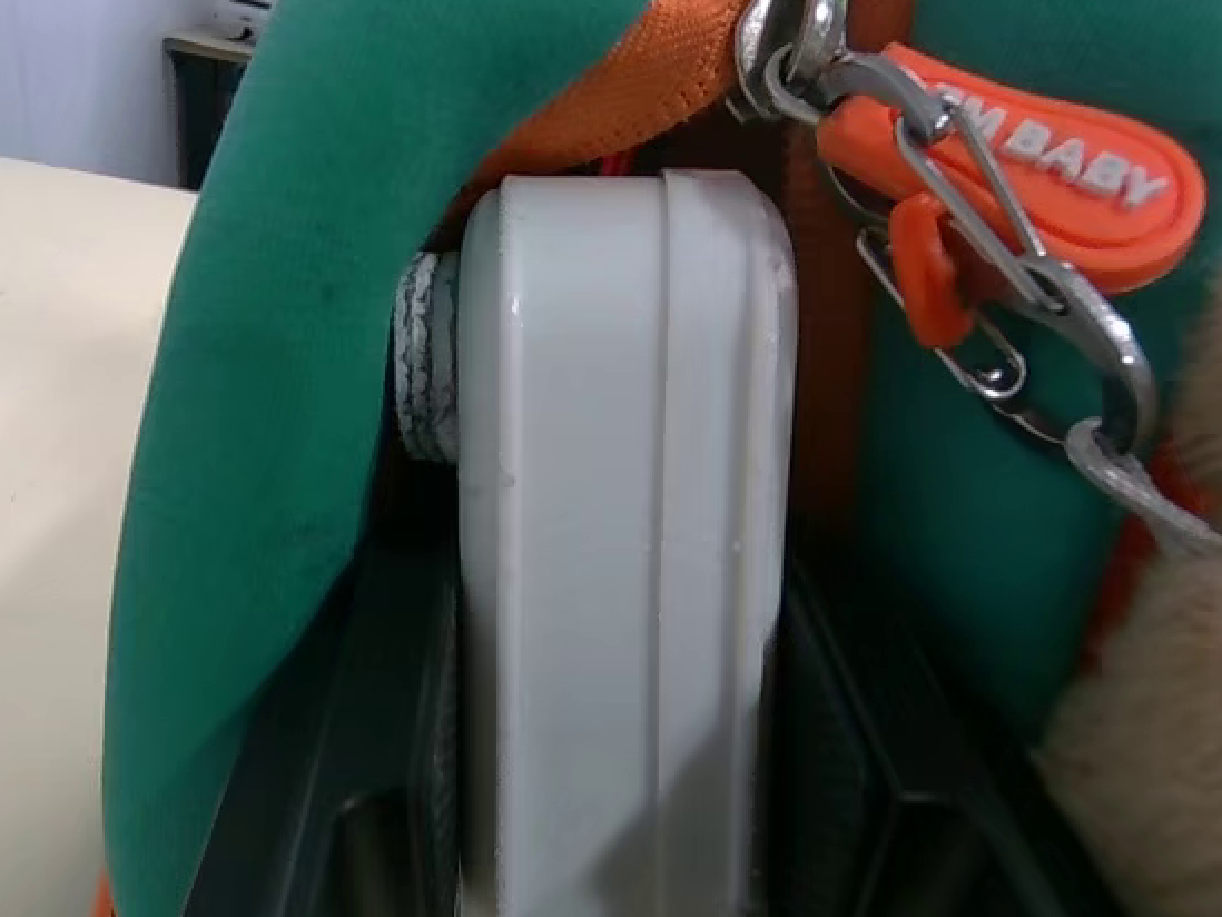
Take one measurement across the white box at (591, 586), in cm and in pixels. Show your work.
Real span ≈ 2.6 cm
Edges: (464, 586), (780, 586)
Span in the image = 780 − 464 = 316 px
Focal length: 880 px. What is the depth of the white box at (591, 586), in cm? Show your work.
Distance from the camera = focal length × real span ÷ span in the image = 880 × 2.6 ÷ 316 = 7.2 cm
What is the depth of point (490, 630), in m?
0.07
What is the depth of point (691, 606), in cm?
6.9
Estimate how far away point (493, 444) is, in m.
0.07
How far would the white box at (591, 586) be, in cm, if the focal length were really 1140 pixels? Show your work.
Distance from the camera = focal length × real span ÷ span in the image = 1140 × 2.6 ÷ 316 = 9.4 cm
